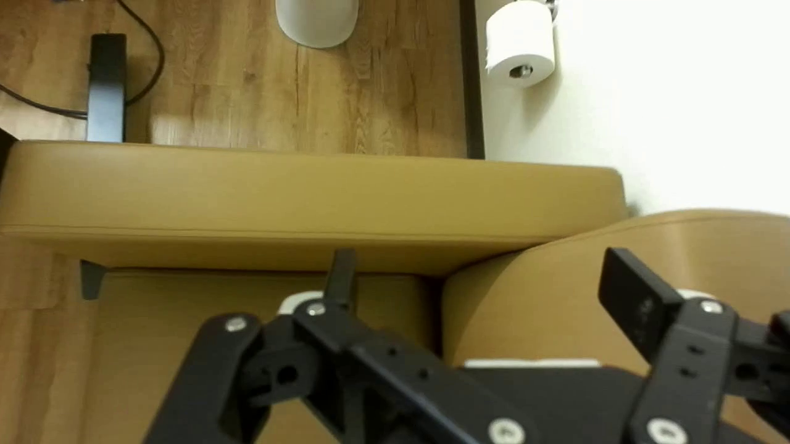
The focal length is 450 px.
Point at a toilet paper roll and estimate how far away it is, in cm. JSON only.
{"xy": [515, 37], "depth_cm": 78.8}
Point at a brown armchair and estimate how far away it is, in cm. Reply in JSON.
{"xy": [308, 197], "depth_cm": 48.7}
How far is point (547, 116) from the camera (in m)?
0.886
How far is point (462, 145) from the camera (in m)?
1.295
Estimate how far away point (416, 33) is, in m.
1.368
